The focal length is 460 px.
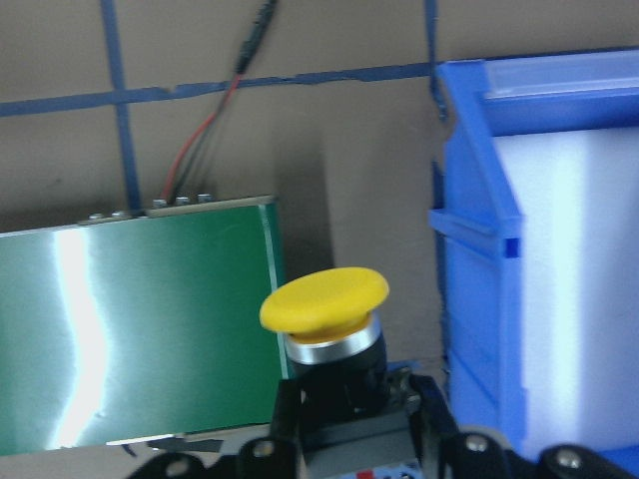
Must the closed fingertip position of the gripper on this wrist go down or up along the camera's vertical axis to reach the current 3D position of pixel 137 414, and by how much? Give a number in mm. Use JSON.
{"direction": "down", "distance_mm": 61}

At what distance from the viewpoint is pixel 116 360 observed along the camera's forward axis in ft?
1.017

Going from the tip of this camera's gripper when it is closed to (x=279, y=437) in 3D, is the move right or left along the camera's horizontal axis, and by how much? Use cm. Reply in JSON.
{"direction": "left", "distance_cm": 2.3}

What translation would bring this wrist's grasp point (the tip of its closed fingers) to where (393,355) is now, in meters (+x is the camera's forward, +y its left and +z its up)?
(0.231, -0.049, -0.040)

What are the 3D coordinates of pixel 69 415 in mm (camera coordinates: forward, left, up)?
(313, 171, -119)

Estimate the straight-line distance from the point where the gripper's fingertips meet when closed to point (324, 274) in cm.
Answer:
4.7

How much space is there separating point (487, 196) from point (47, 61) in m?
0.324

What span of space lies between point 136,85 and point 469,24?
0.833 feet

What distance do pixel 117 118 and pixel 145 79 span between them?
0.119 ft

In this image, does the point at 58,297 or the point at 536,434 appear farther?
the point at 536,434

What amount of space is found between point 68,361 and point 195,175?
0.158 meters

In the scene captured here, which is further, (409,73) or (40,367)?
(409,73)

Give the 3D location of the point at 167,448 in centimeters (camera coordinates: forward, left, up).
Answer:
(33.8, 11.3, -15.3)

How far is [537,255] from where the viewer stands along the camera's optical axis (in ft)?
1.149

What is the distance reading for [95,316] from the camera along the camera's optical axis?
30.5cm

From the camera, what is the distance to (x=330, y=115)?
35.6 centimetres

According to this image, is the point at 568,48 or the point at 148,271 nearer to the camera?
the point at 148,271

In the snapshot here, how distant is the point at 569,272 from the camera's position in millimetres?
353

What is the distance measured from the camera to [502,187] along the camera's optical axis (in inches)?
9.67

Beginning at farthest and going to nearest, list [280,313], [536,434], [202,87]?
[536,434]
[202,87]
[280,313]

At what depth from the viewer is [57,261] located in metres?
0.297

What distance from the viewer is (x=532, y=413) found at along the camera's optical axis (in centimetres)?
37.0

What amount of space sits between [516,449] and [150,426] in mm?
233

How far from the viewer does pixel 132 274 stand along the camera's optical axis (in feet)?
0.988

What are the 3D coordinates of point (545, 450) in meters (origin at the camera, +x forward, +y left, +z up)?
(0.109, -0.053, -0.050)

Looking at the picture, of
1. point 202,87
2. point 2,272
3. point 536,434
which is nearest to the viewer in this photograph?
point 2,272

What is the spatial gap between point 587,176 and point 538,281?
8.6cm
